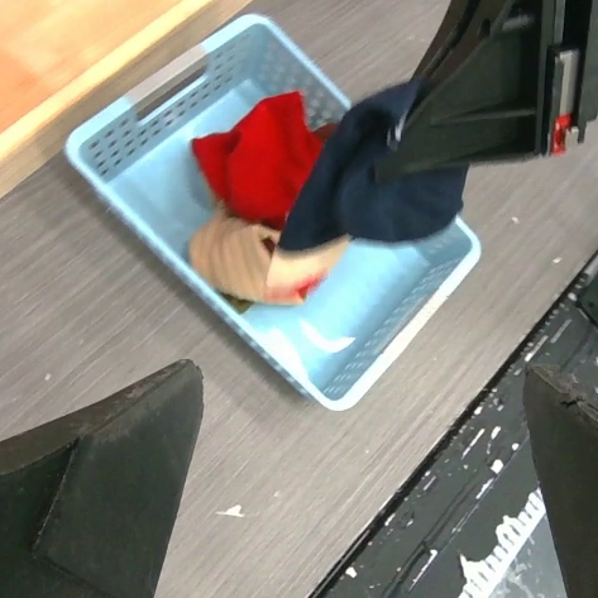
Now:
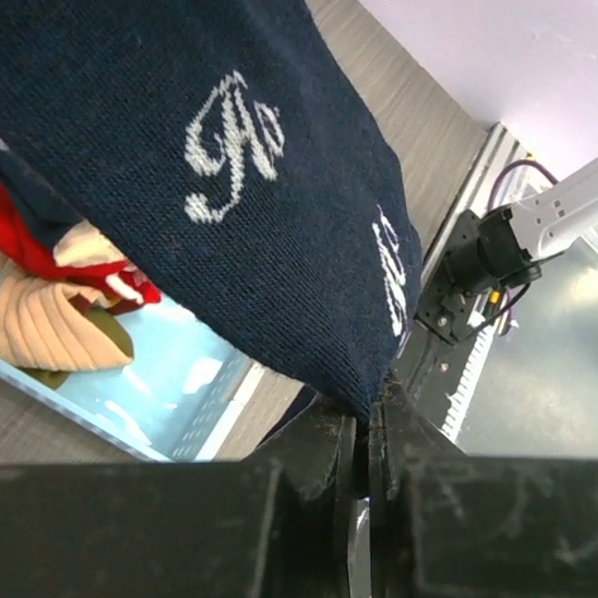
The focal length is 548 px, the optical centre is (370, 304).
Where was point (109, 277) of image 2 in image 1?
hidden
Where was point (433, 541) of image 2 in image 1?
on the gripper
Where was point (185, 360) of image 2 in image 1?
[347, 310]
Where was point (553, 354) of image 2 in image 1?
out of view
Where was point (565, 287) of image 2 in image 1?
out of view
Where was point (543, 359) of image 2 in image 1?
out of view
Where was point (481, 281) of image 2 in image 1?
out of view
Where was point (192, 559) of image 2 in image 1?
on the gripper
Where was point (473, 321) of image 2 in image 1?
out of view
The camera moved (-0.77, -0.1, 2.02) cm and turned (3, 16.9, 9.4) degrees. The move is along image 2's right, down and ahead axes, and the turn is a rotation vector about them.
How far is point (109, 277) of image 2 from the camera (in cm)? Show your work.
Match in image 1: hidden, so can't triangulate
Depth ≈ 41.1 cm
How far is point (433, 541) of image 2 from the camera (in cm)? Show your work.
Match in image 1: it moves with the camera, so can't triangulate
Depth ≈ 3.2 cm
